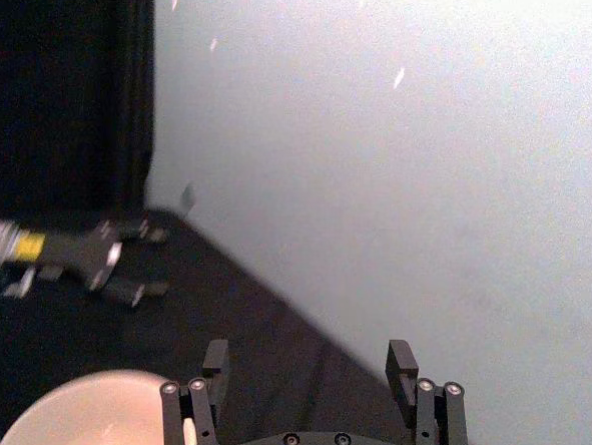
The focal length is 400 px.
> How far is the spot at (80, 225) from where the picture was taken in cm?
about 76.7 centimetres
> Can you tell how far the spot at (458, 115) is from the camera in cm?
about 41.0 centimetres
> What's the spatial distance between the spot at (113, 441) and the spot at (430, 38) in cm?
about 49.6 centimetres
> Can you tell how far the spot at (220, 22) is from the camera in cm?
about 71.7 centimetres
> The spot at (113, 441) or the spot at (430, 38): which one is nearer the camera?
the spot at (113, 441)
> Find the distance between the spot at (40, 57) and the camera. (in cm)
about 81.8 centimetres
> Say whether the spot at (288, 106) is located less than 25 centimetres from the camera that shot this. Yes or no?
no
